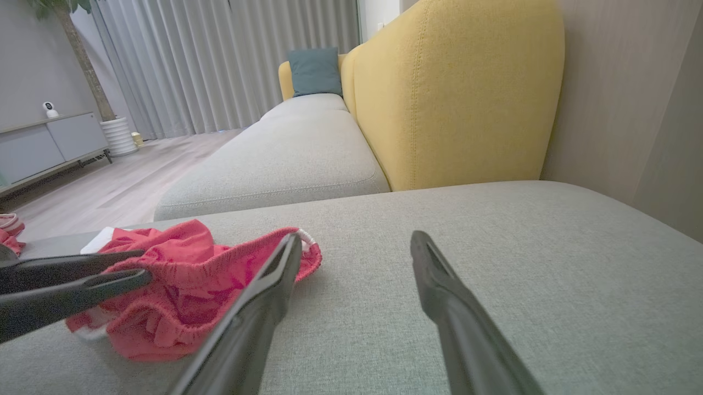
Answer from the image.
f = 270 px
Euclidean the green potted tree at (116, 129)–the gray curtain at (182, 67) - 43 inches
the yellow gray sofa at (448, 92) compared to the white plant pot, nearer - the yellow gray sofa
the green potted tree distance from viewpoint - 107 inches
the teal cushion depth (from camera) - 97 inches
